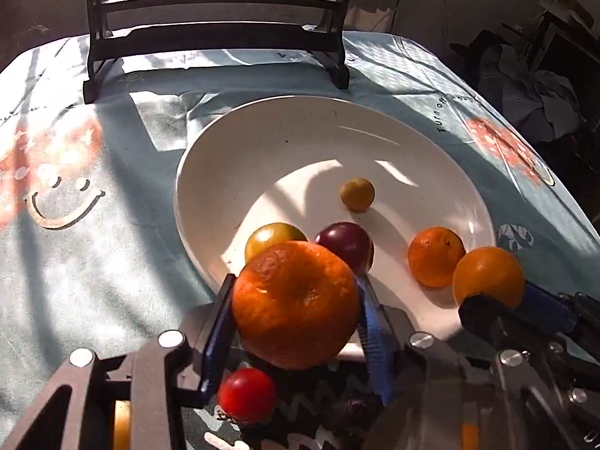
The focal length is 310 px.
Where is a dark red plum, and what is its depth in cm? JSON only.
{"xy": [345, 241], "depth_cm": 18.8}
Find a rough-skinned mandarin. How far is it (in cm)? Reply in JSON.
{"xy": [295, 303], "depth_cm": 9.1}
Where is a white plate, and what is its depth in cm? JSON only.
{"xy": [214, 164], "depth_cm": 24.1}
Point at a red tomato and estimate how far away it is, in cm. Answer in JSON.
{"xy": [245, 394], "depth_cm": 13.3}
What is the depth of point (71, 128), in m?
0.265
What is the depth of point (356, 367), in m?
0.171
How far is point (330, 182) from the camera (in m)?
0.271
